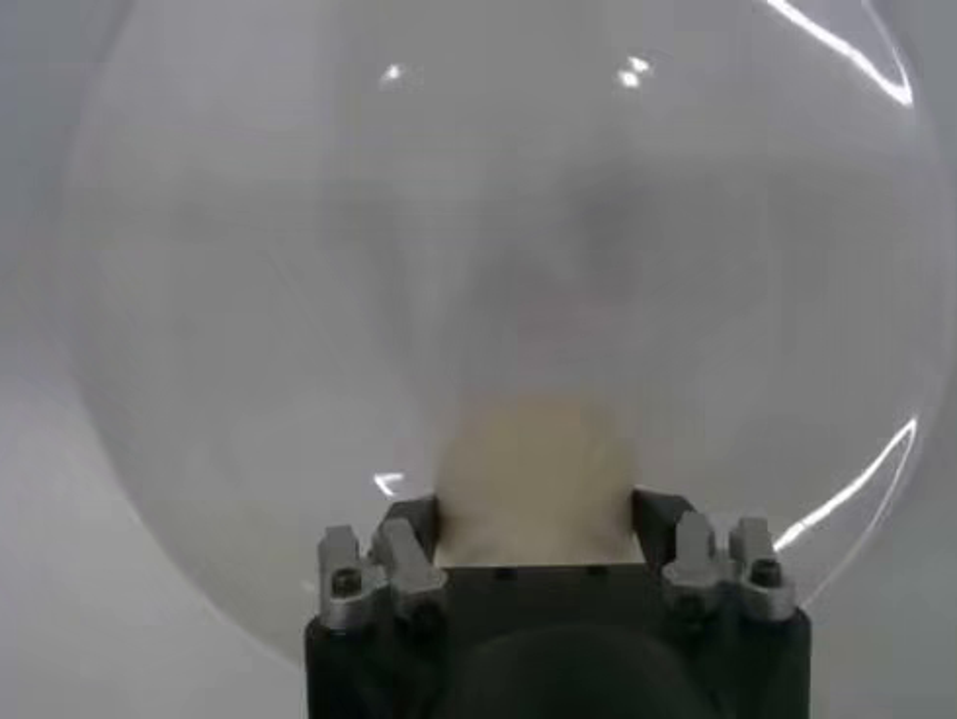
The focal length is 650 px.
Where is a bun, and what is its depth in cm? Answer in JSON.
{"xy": [534, 479], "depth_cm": 22.8}
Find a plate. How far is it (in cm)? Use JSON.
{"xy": [870, 79], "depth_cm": 25.4}
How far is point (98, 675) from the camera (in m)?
0.251
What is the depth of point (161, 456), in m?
0.242
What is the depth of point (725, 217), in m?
0.258
